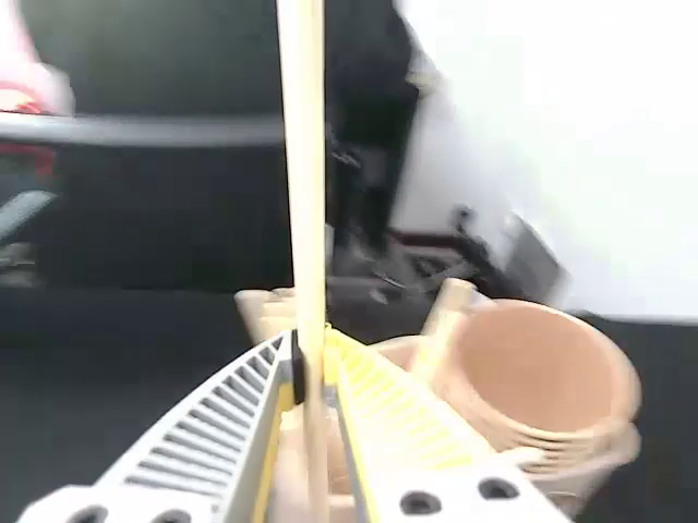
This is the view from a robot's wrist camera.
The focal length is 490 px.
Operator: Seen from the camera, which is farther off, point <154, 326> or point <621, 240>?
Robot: point <621, 240>
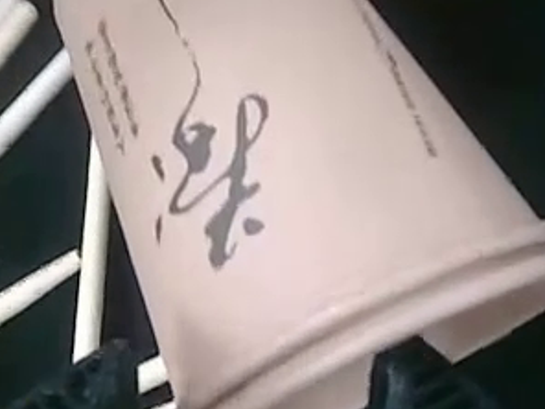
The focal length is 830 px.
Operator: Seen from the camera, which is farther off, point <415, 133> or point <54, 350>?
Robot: point <54, 350>
